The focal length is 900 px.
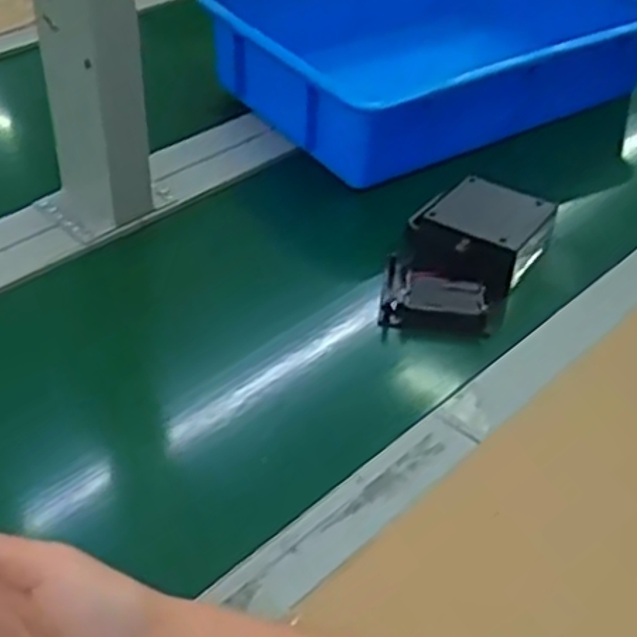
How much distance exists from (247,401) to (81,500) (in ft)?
0.759

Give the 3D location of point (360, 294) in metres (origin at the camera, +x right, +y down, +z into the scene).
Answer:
(0.041, -0.023, 0.873)

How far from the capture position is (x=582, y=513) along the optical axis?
1.101 metres

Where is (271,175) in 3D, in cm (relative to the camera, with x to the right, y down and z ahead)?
(-4.5, -13.6, 85.6)

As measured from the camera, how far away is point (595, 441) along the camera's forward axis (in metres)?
1.030

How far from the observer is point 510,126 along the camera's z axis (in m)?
0.867

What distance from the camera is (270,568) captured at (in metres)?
0.491

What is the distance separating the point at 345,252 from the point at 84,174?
10.76 inches

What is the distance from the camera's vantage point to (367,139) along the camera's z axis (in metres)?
0.763

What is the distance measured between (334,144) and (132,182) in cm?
19.0

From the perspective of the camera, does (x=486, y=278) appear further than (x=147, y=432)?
No

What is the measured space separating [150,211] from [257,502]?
1.277ft

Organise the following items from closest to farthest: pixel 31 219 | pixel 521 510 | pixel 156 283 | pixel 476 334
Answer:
pixel 476 334, pixel 31 219, pixel 156 283, pixel 521 510

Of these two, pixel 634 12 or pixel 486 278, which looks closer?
pixel 486 278

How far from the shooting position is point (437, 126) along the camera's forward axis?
799mm

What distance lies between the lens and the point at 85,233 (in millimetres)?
722

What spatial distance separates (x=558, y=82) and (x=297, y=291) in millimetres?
324

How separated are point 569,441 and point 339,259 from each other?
15.08 inches

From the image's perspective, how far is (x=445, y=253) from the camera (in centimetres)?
69.0

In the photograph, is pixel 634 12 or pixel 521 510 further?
pixel 521 510

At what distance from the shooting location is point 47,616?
394 mm

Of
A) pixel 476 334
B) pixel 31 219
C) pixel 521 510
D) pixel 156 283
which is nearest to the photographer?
pixel 476 334

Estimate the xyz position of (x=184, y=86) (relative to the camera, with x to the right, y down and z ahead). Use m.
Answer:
(-0.177, -0.305, 1.176)
